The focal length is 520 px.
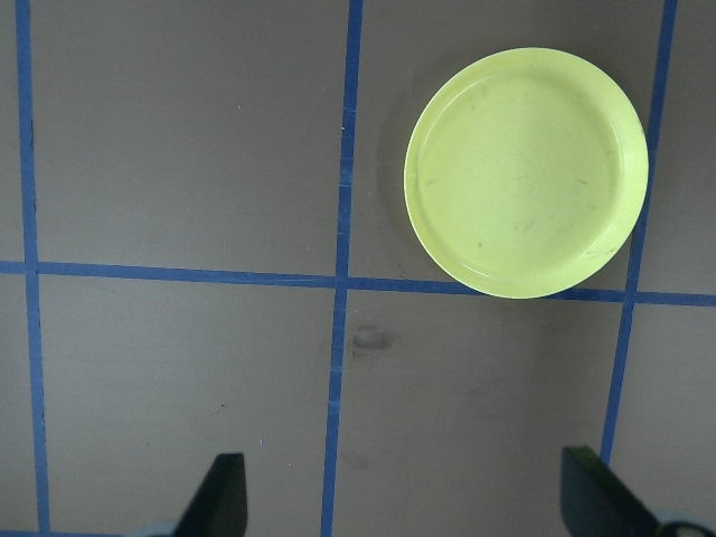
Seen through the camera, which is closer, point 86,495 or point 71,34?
point 71,34

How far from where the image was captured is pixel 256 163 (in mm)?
396

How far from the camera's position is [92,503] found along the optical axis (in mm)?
444

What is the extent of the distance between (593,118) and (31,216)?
0.437m

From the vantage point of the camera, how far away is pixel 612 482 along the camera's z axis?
0.403 ft

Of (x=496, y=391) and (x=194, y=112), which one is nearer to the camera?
(x=194, y=112)

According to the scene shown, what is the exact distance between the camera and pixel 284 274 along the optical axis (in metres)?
0.413

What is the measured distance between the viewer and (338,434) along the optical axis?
0.439m

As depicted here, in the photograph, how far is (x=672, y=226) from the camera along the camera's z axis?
0.415 meters

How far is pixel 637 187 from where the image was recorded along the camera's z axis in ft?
1.298

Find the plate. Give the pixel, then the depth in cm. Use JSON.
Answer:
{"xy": [527, 171], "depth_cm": 40.1}

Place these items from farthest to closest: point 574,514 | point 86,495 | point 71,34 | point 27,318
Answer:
point 86,495 > point 27,318 > point 71,34 > point 574,514

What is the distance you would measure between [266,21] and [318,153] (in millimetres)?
101

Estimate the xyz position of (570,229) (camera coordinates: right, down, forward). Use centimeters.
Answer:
(16.4, -3.0, 40.9)

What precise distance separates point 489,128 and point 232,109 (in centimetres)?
19.5

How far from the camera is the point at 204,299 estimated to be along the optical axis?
16.31 inches

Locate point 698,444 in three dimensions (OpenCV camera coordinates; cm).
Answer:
(29.5, 15.5, 45.1)

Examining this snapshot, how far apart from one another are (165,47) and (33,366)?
0.275 m
